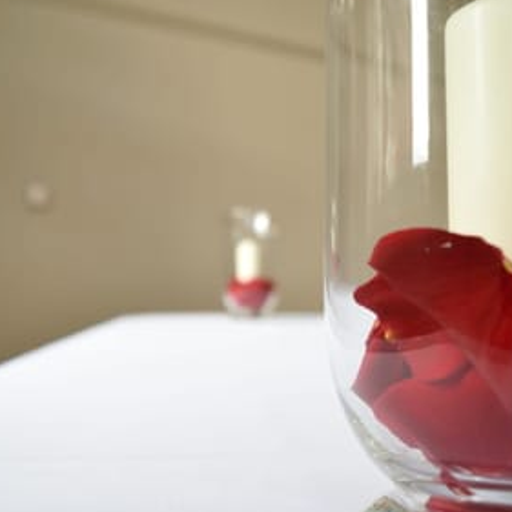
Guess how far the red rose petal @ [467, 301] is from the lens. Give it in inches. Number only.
9.4
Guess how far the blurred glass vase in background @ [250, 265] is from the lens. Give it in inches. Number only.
63.6
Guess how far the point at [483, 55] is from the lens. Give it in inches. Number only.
10.5
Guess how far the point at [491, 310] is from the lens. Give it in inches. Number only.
9.4
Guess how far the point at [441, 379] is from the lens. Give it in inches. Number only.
9.7
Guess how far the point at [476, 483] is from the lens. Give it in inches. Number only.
9.7
